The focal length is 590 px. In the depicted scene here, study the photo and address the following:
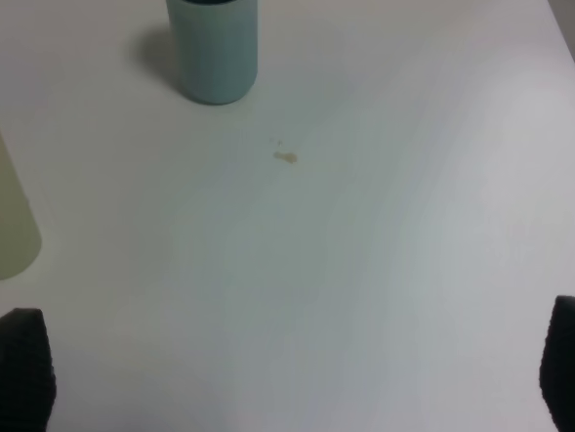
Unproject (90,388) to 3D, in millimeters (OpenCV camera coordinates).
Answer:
(-113, 99, 346)

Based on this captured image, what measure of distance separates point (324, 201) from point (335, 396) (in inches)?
5.72

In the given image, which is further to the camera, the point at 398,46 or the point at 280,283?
the point at 398,46

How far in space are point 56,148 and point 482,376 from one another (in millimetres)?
343

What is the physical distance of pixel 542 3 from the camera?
1.999 feet

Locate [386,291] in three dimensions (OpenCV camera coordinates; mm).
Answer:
(65, 50, 395)

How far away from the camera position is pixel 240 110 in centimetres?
49.2

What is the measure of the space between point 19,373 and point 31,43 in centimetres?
49.4

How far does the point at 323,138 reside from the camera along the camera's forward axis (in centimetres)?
47.8

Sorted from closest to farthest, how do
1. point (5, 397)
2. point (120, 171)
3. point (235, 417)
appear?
point (5, 397)
point (235, 417)
point (120, 171)

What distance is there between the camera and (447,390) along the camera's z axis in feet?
1.170

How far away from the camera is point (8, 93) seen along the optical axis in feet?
1.602

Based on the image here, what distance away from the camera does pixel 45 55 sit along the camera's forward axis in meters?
0.520

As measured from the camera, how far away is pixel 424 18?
0.583 m

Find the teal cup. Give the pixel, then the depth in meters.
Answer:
(210,34), 0.428 meters

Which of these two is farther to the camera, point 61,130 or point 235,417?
point 61,130

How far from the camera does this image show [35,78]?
50.1 cm

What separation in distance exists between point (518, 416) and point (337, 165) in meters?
0.214
